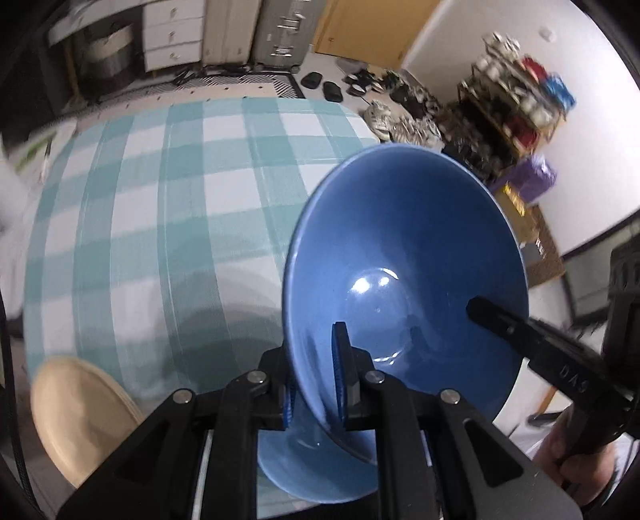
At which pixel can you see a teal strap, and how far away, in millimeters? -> not in view
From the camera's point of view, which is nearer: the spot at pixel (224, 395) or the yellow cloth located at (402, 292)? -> no yellow cloth in view
Is there a blue bowl in view? True or false? -> true
